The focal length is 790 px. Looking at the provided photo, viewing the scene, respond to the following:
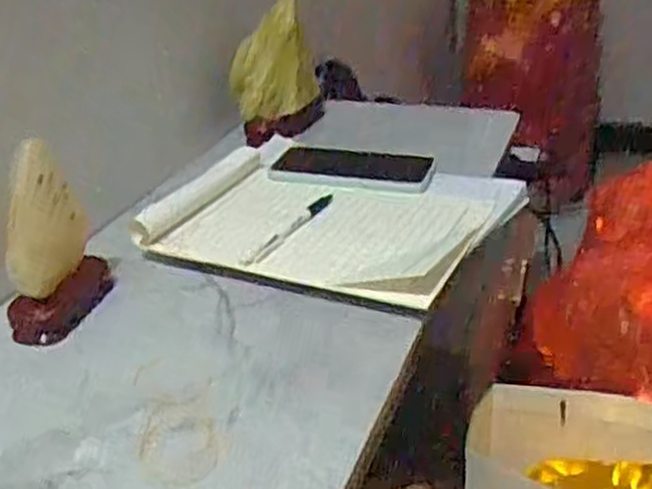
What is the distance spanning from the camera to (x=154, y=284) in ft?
2.211

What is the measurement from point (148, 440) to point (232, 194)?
33.4 cm

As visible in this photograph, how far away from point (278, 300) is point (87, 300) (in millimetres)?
155

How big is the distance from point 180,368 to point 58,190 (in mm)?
174

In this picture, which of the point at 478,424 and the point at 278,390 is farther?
the point at 478,424

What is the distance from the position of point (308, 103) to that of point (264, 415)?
1.777 feet

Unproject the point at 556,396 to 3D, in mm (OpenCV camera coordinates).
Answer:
(233, 153, 802)

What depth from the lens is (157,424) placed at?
50.4 cm

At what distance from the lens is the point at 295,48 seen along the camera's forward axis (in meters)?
0.897

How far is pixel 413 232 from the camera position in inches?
27.39

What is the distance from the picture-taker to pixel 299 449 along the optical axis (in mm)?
469

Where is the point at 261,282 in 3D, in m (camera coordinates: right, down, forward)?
(-0.052, 0.031, 0.641)

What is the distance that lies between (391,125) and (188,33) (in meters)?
0.309

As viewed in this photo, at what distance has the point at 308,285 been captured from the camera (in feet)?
2.063

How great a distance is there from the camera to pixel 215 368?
0.548m

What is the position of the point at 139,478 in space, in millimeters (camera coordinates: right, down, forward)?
(-109, 136, 467)

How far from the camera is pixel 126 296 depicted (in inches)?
25.54

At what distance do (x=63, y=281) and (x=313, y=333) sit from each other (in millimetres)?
202

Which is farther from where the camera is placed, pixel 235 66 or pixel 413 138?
pixel 413 138

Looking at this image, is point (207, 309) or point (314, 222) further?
point (314, 222)

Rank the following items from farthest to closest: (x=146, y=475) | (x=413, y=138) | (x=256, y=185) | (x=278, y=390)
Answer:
(x=413, y=138)
(x=256, y=185)
(x=278, y=390)
(x=146, y=475)

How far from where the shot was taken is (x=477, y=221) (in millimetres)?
692

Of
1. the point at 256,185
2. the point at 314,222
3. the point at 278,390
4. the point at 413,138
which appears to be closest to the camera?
the point at 278,390
